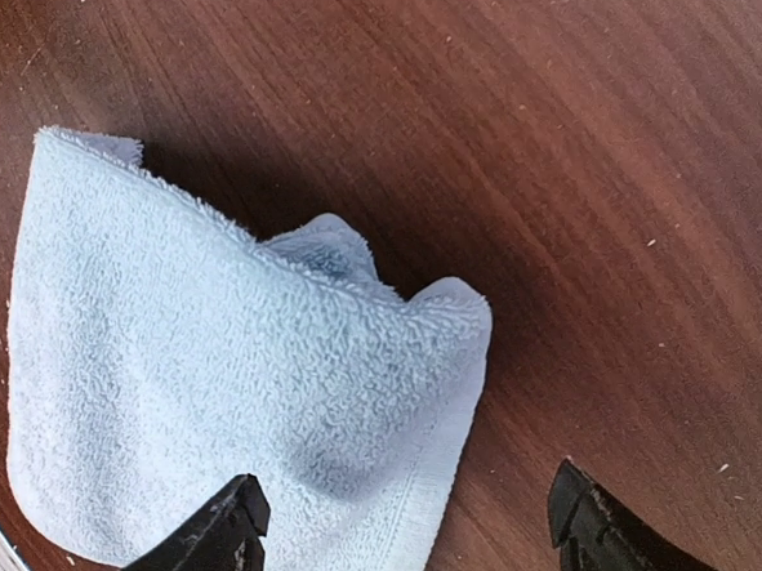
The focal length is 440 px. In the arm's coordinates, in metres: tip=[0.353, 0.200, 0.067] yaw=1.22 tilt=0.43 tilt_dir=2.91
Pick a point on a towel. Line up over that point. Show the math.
Towel: at (191, 353)
Going straight down, the gripper lands at: (413, 458)
Offset right in the image: about -0.059 m
Offset up in the image: about 0.031 m
Image right, in the arm's axes = (cos(yaw), sin(yaw)) = (cos(1.22), sin(1.22)) = (0.344, 0.939)
Image up, in the arm's axes = (-sin(yaw), cos(yaw)) = (-0.939, 0.344)
Move = offset right * image right + offset up * image up = -0.059 * (0.344, 0.939) + 0.031 * (-0.939, 0.344) = (-0.049, -0.045) m
Goal = tip + move = (0.353, 0.200) + (-0.049, -0.045) = (0.304, 0.155) m
Distance to move = sqrt((-0.049)^2 + (-0.045)^2) = 0.067 m
Lined up to begin with (within 0.02 m)? 0.067 >= 0.02, so no
